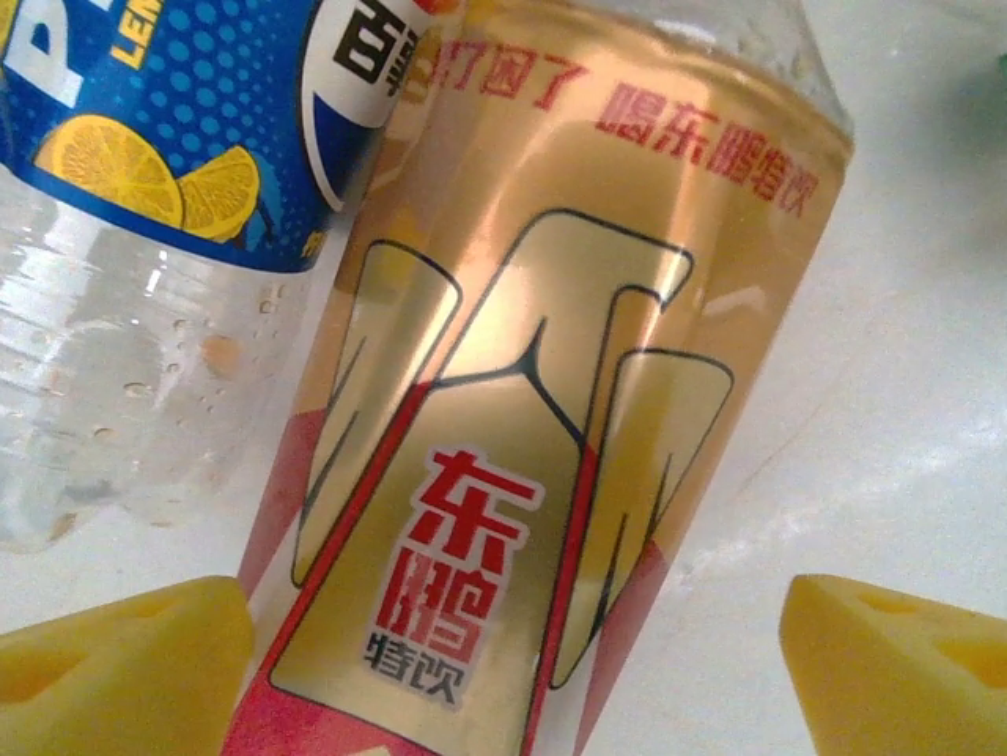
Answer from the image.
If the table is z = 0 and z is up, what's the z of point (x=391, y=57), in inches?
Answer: 1.4 inches
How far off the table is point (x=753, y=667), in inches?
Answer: 0.0 inches
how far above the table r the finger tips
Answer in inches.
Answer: 2.1 inches
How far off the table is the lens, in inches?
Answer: 5.3 inches
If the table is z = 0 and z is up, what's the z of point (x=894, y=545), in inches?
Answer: 0.0 inches
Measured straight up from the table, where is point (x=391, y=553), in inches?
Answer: 2.6 inches
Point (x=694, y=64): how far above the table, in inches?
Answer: 2.5 inches
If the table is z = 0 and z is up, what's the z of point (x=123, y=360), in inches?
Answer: 2.0 inches
